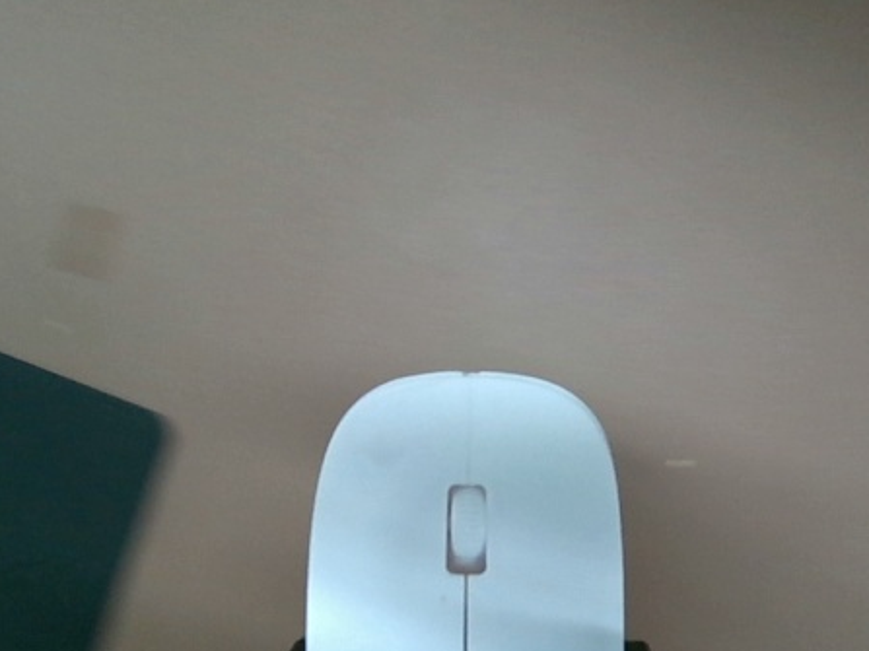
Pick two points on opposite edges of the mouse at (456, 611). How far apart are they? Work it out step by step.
Physical size ≈ 5.6 cm
Edges: (306, 611), (623, 611)
Size in the image = 623 - 306 = 317 px
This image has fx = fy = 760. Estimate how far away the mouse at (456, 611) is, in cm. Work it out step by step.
Distance from the camera = focal length × physical size / size in the image = 760 × 5.6 / 317 = 13.4 cm
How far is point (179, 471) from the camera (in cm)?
32.1
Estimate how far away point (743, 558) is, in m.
0.311
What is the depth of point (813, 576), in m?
0.310
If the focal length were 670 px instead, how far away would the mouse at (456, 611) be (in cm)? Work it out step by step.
Distance from the camera = focal length × physical size / size in the image = 670 × 5.6 / 317 = 11.8 cm
